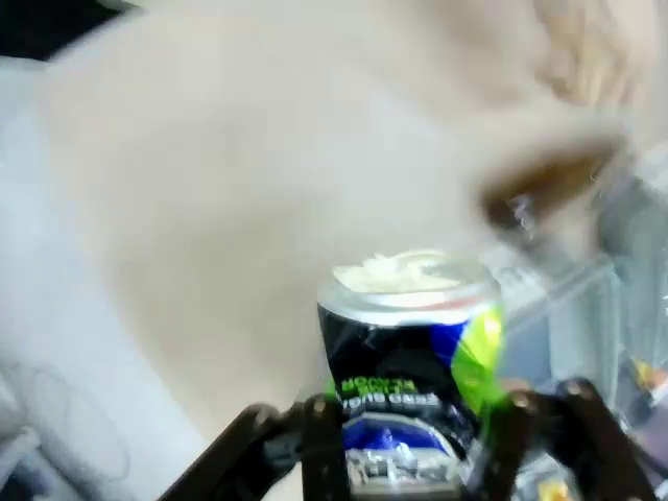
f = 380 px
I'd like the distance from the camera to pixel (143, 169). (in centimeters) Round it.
27 centimeters

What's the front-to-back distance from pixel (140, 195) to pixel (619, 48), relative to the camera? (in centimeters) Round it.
4 centimeters

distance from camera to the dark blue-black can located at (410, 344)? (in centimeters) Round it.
10 centimeters

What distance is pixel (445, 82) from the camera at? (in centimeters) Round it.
29 centimeters

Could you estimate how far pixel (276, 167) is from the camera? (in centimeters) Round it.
29 centimeters

